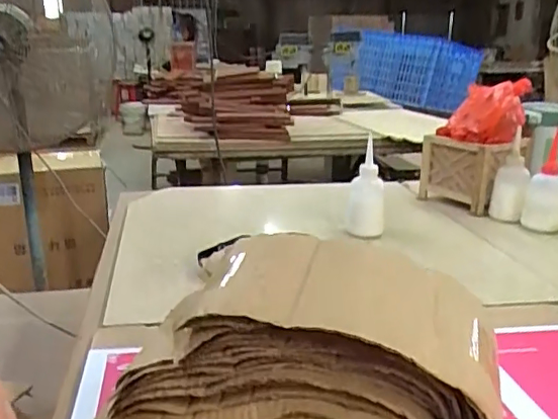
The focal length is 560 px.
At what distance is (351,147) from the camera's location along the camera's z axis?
6.260 ft

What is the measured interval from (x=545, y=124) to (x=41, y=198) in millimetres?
1501

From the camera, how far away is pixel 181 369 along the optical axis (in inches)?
16.14

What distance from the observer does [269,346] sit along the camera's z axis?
39.9 cm

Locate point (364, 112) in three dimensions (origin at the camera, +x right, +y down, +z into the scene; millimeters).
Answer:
(340, -386, 2266)

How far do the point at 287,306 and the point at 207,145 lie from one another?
1423mm

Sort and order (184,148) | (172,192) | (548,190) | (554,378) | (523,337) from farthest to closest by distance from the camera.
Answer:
(184,148) > (172,192) > (548,190) > (523,337) > (554,378)

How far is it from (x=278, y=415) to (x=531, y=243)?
68.3 centimetres

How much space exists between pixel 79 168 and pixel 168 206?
2.876 feet

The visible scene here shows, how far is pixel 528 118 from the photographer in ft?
3.54

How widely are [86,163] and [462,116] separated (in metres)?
1.33

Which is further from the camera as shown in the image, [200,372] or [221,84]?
[221,84]

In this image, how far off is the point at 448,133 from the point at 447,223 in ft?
0.55

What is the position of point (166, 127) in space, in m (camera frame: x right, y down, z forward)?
(-0.437, -0.319, 2.149)

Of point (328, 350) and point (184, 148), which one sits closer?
point (328, 350)

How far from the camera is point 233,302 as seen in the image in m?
0.39

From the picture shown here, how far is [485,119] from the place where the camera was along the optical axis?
39.17 inches

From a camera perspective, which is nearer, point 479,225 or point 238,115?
point 479,225

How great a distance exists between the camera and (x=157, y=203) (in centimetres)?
114.6

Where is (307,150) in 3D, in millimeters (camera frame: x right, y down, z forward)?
(93, -193, 1837)

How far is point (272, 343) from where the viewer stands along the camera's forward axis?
15.69 inches

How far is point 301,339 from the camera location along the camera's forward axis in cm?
39.4

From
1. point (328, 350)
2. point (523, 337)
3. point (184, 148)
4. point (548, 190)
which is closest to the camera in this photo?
point (328, 350)
